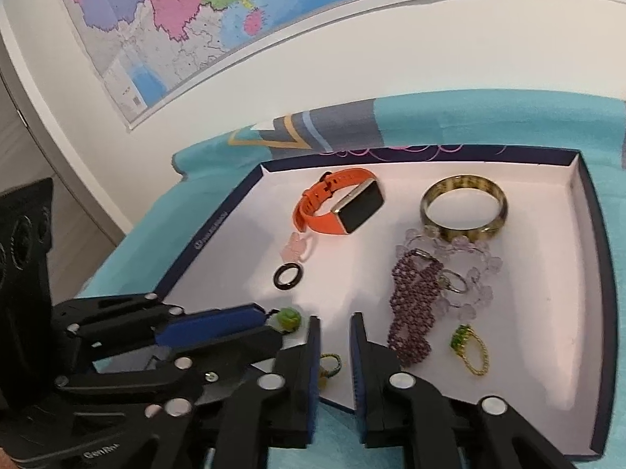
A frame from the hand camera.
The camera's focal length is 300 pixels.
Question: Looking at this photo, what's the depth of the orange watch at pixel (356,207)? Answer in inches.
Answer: around 8.3 inches

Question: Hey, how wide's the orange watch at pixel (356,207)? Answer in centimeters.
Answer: around 6.7 centimeters

